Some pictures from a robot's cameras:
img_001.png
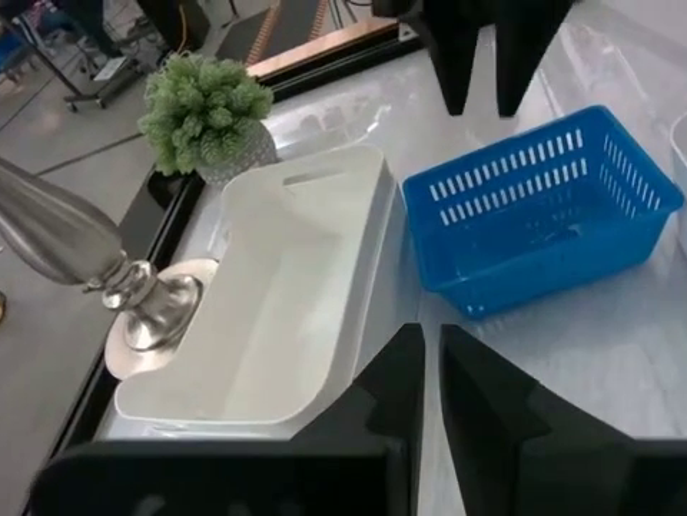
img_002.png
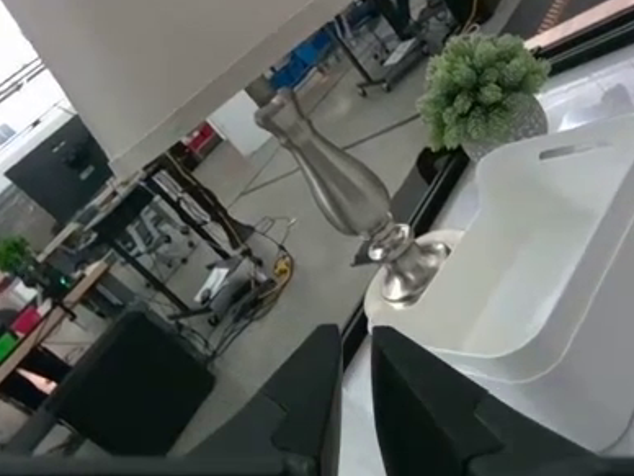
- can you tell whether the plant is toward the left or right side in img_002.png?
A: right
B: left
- A
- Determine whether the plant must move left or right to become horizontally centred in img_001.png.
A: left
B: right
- B
